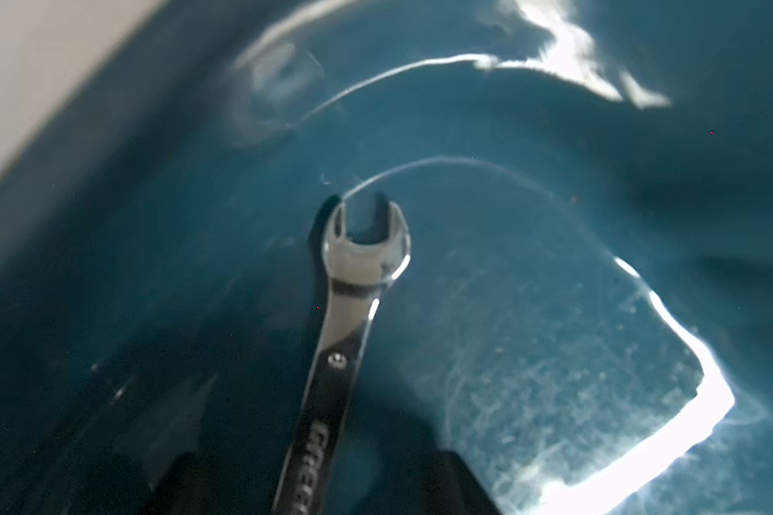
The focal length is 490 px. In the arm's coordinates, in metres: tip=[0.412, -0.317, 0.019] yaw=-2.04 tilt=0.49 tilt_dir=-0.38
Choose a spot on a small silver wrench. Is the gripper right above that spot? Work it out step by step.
Small silver wrench: at (362, 267)
Spot straight below the gripper: (320, 472)
Error right in the image ≈ 0.008 m
Error up in the image ≈ 0.037 m
Image right, in the arm's axes = (cos(yaw), sin(yaw)) = (cos(-2.04), sin(-2.04)) = (-0.452, -0.892)
Image up, in the arm's axes = (-sin(yaw), cos(yaw)) = (0.892, -0.452)
Move = error right · image right + error up · image up = 0.008 · (-0.452, -0.892) + 0.037 · (0.892, -0.452) = (0.029, -0.024) m
New position = tip + move = (0.412, -0.317) + (0.029, -0.024) = (0.441, -0.341) m
Length of the move = √(0.029² + (-0.024)²) = 0.038 m
Lined up (within 0.02 m)? 0.038 ≥ 0.02, so no
